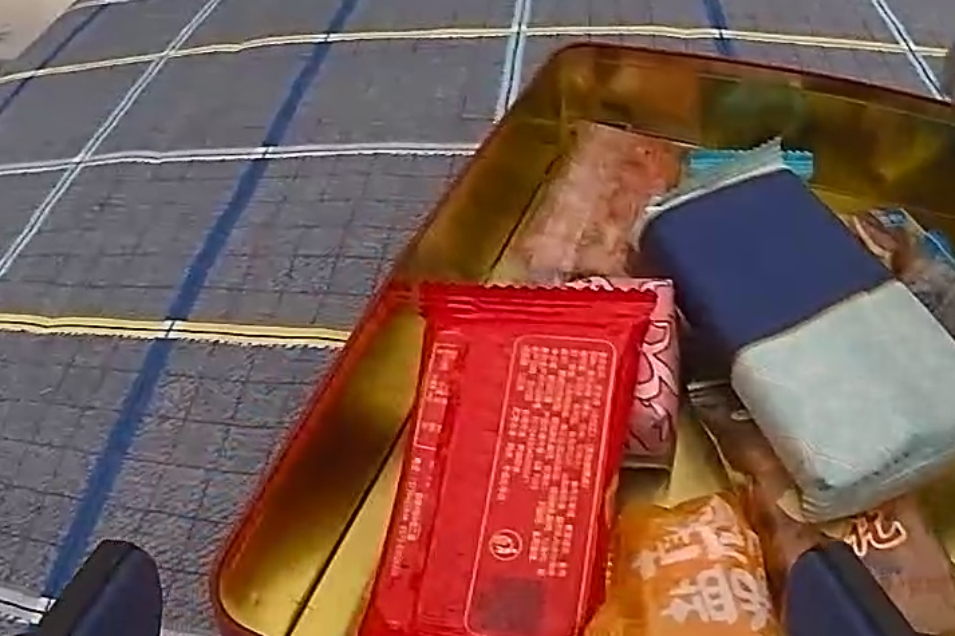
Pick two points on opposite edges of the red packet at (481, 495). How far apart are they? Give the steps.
Physical size: about 5.0 cm
Opposite edges: (400, 481), (609, 517)
Size in pixels = sqrt((609 - 400)^2 + (517 - 481)^2) = 212 px
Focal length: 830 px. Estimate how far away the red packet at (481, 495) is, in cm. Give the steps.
Depth = focal length * physical size / size in pixels = 830 * 5.0 / 212 = 19.6 cm
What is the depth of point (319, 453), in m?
0.188
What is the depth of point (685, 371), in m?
0.232
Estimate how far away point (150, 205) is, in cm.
33.6
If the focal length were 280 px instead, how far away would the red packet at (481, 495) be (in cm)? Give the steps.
Depth = focal length * physical size / size in pixels = 280 * 5.0 / 212 = 6.6 cm
